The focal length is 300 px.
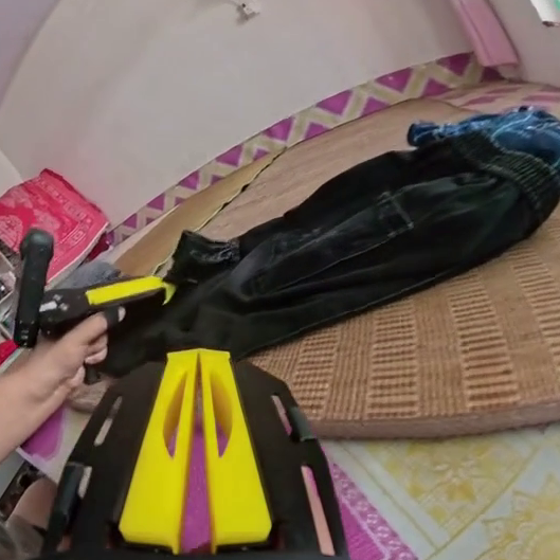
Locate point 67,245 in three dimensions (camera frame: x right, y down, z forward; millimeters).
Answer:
(-2020, -451, 2494)

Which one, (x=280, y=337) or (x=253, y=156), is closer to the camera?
(x=280, y=337)

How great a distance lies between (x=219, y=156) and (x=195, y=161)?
0.726ft

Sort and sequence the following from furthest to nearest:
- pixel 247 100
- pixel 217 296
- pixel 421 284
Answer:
pixel 247 100, pixel 217 296, pixel 421 284

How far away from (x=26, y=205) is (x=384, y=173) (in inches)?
127.46

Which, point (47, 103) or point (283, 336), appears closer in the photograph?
point (283, 336)

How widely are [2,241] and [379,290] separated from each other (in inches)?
125.55

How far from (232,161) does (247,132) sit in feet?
0.816

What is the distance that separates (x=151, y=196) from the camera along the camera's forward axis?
2609 mm

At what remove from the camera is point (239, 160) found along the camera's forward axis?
2.244 metres

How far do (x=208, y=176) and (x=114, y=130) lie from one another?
0.965 metres

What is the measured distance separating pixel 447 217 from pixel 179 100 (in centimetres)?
238.0

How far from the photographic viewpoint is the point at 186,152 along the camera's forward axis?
91.48 inches

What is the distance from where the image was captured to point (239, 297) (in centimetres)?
40.0

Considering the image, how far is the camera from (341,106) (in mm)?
1848

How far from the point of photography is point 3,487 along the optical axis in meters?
1.432

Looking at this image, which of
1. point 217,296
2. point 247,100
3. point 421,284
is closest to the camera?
point 421,284

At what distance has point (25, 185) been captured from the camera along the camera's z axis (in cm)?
234.4

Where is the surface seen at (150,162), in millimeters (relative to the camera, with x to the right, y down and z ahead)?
(-1048, -1070, 2429)

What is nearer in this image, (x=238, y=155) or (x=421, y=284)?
(x=421, y=284)

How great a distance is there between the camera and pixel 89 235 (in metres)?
2.679

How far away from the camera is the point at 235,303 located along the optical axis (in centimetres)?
40.0

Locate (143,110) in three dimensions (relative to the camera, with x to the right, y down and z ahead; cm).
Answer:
(-99.6, -144.1, 216.5)
